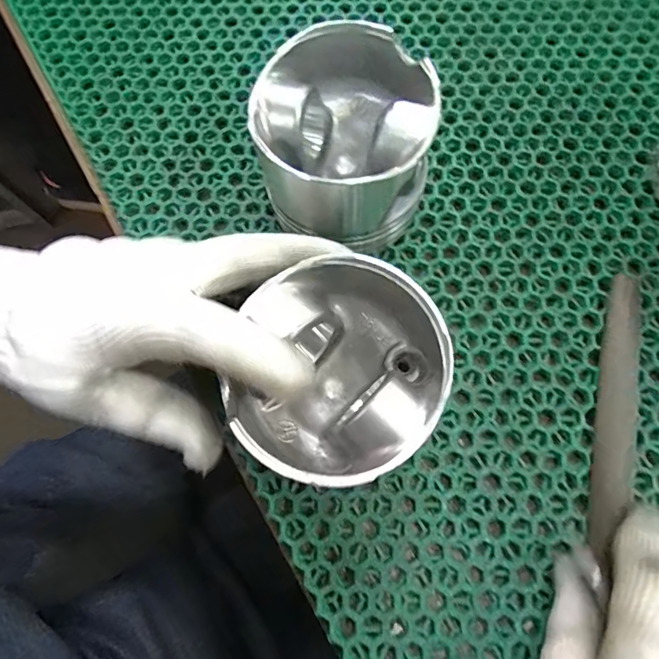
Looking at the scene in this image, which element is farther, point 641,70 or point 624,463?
point 641,70

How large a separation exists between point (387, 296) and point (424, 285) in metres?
0.060

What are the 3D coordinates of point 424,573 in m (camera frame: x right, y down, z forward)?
(0.045, 0.115, 0.222)

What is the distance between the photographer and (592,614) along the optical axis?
0.634ft

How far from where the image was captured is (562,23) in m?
0.316

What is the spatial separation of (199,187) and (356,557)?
0.224m

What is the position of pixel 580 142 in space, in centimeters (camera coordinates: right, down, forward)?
(15.4, -11.4, 28.8)

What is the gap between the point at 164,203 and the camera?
28.2 cm

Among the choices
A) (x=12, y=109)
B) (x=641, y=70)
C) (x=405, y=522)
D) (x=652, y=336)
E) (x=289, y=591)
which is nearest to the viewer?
(x=405, y=522)

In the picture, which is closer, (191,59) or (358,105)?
(358,105)

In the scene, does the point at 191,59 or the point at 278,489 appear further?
the point at 191,59

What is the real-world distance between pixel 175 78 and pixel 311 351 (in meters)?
0.218

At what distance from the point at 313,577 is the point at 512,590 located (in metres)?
0.092

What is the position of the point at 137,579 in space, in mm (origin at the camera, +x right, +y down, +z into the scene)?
(-118, 153, 289)

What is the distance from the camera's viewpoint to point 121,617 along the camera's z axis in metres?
0.268

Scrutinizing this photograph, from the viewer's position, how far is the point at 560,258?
0.266 metres

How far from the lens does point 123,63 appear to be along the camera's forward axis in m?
0.312

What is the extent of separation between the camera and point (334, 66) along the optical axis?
23.9 cm

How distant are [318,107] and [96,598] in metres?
0.292

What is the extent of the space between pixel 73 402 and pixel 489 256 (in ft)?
0.719

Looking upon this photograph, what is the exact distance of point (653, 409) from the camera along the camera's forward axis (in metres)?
0.240

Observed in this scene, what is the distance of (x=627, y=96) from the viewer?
0.979ft

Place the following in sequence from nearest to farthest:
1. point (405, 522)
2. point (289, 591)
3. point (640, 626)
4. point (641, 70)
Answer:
point (640, 626) → point (405, 522) → point (641, 70) → point (289, 591)
